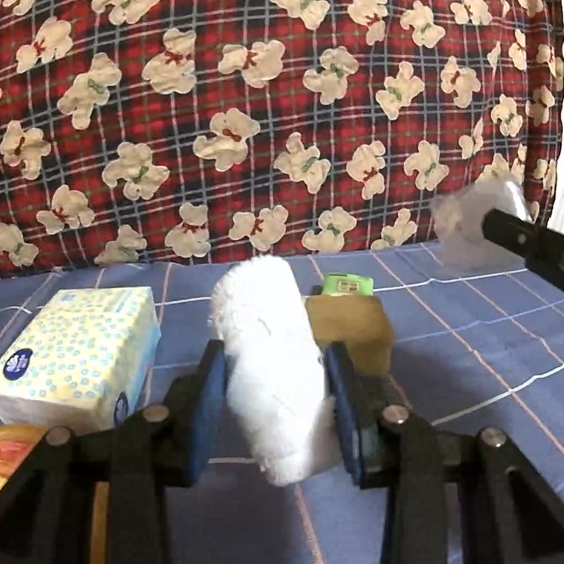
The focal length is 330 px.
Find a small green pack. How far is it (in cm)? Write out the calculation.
Position in the image: (346, 284)
Endpoints: (322, 285), (373, 285)
Size in the image = 373 - 322 = 51 px
Real size ≈ 5.1 cm
Distance from the camera = focal length · real size / size in the image = 330 · 5.1 / 51 = 33.0 cm
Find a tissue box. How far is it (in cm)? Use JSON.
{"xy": [77, 357], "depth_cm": 16.8}
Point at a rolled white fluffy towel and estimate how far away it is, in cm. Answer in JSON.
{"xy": [271, 357], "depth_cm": 10.2}
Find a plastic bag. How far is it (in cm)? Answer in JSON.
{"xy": [466, 227], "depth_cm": 18.0}
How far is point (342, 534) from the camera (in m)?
0.125
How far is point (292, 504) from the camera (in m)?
0.144
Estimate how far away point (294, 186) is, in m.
0.411
